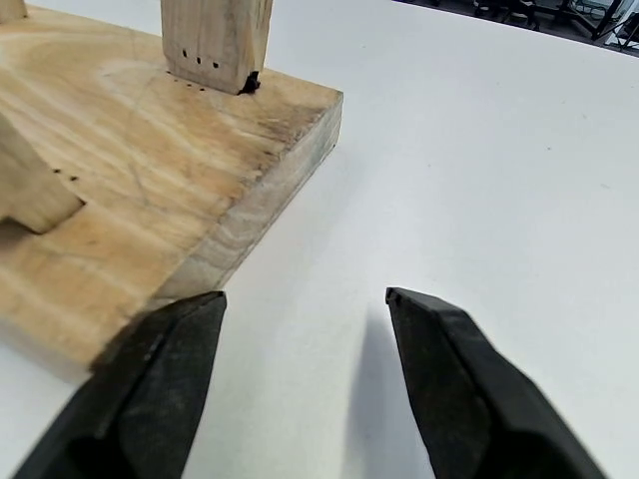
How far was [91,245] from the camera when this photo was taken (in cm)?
8.7

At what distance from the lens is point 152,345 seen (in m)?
0.064

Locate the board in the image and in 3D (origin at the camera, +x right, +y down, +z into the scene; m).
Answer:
(129,170), at (-0.065, -0.034, 0.107)

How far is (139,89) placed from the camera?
0.140 m

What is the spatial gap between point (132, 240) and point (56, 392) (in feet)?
0.174

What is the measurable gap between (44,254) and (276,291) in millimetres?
69

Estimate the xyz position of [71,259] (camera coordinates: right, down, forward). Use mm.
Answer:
(-67, -2, 83)

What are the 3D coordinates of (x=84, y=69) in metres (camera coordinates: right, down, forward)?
(-0.114, -0.097, 0.148)

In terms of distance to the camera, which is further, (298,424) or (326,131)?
(326,131)

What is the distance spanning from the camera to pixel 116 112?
0.418 ft

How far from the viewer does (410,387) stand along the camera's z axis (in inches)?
3.13

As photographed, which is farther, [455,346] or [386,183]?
[386,183]

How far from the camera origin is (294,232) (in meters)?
0.134

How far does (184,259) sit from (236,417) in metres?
0.048

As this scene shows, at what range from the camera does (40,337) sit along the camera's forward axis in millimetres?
73

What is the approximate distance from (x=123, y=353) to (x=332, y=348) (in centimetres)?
6.2

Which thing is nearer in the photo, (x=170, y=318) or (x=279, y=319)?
(x=170, y=318)

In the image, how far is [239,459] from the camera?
8.3 cm
